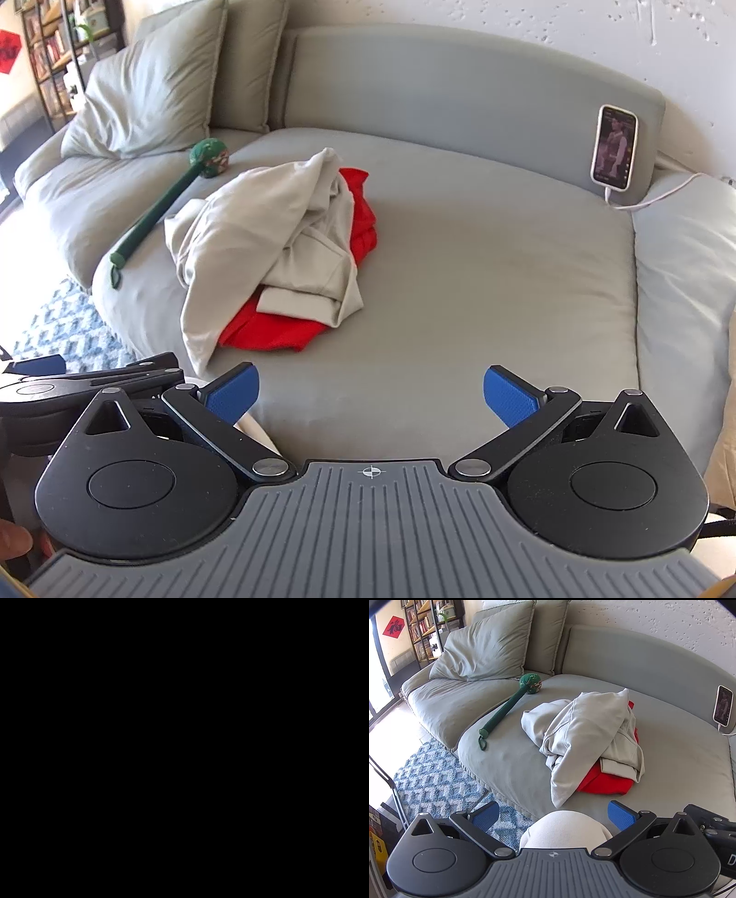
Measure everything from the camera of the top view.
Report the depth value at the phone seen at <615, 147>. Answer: Maybe 0.489 m.
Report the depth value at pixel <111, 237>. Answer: Maybe 0.534 m.
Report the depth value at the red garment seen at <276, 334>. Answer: Maybe 0.308 m.
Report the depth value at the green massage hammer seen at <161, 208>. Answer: Maybe 0.486 m.
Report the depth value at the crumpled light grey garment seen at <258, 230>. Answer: Maybe 0.320 m.
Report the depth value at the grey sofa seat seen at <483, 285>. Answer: Maybe 0.386 m.
